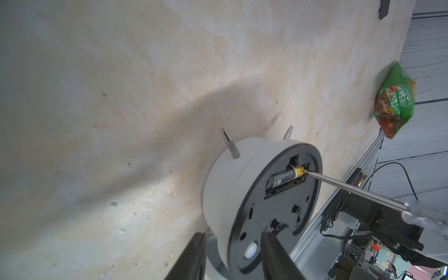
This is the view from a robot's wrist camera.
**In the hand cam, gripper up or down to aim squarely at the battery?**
Up

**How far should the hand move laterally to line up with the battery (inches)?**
1.6 inches right

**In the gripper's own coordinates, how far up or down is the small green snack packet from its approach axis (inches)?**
1.0 inches up

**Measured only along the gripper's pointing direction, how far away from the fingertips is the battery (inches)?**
About 1.0 inches

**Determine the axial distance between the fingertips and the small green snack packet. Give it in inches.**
About 10.3 inches

